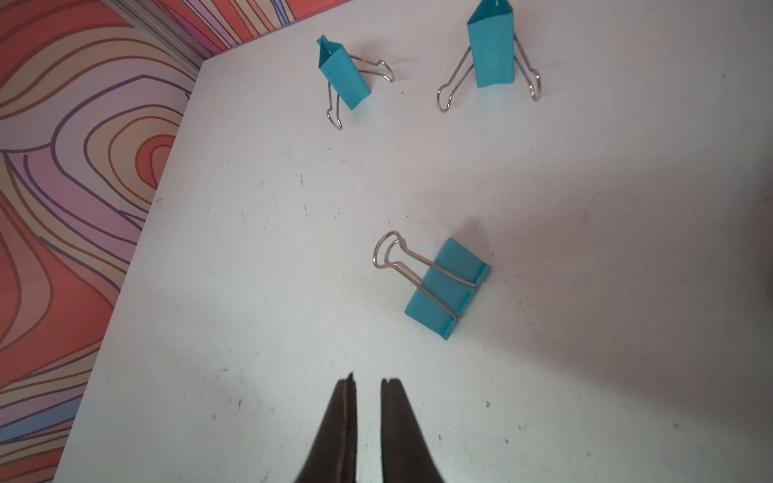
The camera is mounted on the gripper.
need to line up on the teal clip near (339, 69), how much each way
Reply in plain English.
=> 3.2 cm left and 10.8 cm up should do it.
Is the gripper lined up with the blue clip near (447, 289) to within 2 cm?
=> No
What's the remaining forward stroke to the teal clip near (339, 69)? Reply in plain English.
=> About 21.2 cm.
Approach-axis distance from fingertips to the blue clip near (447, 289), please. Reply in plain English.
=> Estimated 7.6 cm.
